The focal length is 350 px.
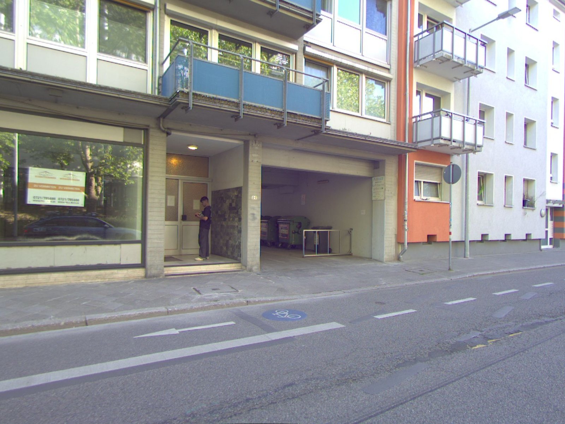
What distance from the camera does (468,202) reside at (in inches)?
577

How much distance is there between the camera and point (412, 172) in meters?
12.8

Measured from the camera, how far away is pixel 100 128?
729 cm

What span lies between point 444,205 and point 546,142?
9355 mm

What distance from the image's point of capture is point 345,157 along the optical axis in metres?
11.9

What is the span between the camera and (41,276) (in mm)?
6668

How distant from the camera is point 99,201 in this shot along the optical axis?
663 inches

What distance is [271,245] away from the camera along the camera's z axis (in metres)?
15.5

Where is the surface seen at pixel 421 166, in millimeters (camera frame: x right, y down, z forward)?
(5236, -1641, 13456)

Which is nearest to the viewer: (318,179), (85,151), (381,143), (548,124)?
(85,151)

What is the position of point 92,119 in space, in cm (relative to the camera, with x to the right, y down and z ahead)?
(-407, -189, 723)

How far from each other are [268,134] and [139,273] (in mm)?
4781

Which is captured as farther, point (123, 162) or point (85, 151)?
point (123, 162)

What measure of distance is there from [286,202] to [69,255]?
11.2 m

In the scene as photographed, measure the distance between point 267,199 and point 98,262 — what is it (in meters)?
12.0

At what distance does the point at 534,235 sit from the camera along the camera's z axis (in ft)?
59.8

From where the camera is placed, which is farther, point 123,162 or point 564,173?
point 564,173

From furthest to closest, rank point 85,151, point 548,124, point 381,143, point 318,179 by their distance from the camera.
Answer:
point 548,124
point 318,179
point 381,143
point 85,151

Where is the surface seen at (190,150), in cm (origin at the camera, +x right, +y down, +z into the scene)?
(-290, -185, 1076)

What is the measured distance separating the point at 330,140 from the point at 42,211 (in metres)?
16.4

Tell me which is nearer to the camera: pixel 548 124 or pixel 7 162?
pixel 7 162

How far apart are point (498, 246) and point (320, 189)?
28.0 ft

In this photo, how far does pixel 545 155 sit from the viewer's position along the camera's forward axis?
61.1ft
